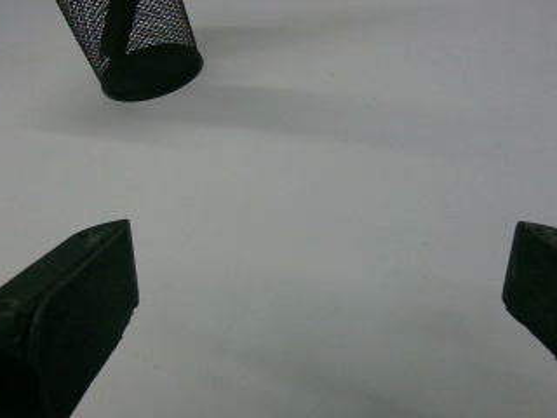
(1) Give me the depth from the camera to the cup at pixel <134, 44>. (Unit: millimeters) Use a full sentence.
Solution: The z-distance from the camera to the cup at pixel <134, 44> is 254 millimeters.
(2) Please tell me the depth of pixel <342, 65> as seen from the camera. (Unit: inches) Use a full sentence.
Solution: Seen from the camera, pixel <342, 65> lies at a depth of 10.7 inches.
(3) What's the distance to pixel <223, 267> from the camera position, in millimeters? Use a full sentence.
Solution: The depth of pixel <223, 267> is 167 millimeters.
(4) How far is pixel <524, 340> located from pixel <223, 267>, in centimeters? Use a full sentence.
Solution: The direct distance between pixel <524, 340> and pixel <223, 267> works out to 11.7 centimeters.
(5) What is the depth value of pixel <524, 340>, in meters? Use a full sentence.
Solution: In this image, the depth of pixel <524, 340> is roughly 0.127 meters.
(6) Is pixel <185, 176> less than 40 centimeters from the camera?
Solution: Yes
